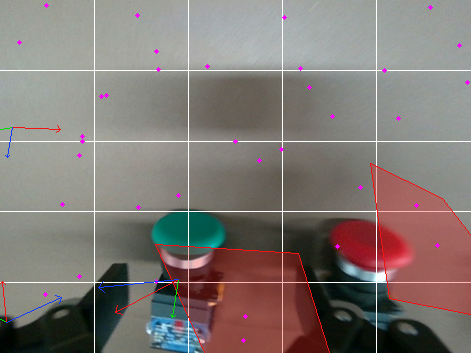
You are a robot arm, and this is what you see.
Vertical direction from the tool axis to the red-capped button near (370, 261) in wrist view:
up
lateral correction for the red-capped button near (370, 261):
right
